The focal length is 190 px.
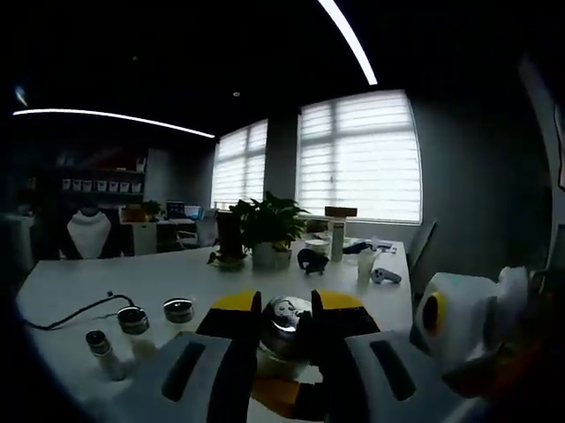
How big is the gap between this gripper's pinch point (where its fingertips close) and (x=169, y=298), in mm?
531

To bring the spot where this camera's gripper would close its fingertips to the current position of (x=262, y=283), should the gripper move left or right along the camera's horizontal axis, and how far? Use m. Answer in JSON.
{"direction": "left", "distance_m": 0.095}

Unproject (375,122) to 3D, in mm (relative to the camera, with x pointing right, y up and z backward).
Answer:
(1122, 1112, -1998)

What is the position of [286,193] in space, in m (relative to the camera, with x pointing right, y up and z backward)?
(-0.023, 0.242, -2.766)

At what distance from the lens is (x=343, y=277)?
0.742 metres

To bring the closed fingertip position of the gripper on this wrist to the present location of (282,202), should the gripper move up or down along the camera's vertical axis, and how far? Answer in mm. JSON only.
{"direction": "up", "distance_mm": 85}

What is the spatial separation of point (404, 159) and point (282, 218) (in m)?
1.784

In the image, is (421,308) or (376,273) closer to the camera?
(421,308)

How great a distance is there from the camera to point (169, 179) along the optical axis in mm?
4269

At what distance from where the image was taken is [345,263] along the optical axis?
94.7 cm

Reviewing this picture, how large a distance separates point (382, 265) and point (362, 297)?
0.403 metres

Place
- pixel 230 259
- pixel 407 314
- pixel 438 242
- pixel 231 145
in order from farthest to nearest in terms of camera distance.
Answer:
1. pixel 231 145
2. pixel 438 242
3. pixel 230 259
4. pixel 407 314

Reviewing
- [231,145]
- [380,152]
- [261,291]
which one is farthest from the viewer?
[231,145]

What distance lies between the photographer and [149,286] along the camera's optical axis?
1.549ft

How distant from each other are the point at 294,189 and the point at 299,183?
12.2 centimetres

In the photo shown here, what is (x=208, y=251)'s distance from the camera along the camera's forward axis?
1.065 meters

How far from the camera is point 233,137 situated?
369.0 cm

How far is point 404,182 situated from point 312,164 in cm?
129.9

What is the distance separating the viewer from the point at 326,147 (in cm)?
243.5

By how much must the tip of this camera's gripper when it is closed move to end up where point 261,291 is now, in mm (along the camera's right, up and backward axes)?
(-89, -234, -473)

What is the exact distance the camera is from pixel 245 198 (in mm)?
3276

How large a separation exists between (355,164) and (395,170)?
1.710ft

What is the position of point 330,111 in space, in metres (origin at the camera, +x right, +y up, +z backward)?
(0.618, 1.426, -2.373)

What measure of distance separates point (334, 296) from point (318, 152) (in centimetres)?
260.6

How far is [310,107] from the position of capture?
2.579 m

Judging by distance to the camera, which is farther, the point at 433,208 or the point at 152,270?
the point at 433,208
